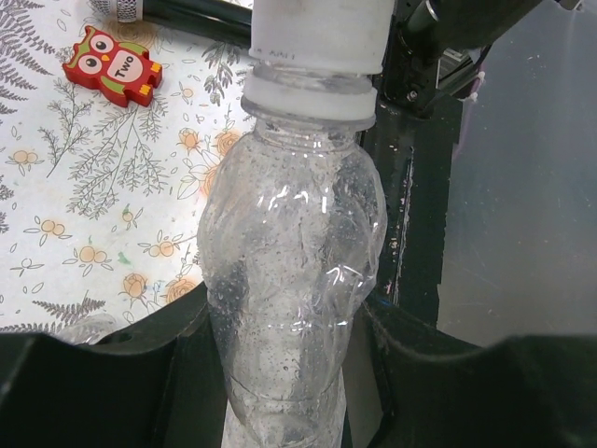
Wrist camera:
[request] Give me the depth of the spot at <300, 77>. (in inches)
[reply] 2.9 in
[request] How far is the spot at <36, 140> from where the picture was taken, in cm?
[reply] 29.7 cm
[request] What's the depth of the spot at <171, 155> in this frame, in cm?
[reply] 33.1 cm
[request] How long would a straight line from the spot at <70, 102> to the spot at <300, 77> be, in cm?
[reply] 31.6 cm
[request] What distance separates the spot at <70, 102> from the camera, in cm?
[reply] 31.1 cm
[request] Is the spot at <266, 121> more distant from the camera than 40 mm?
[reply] yes
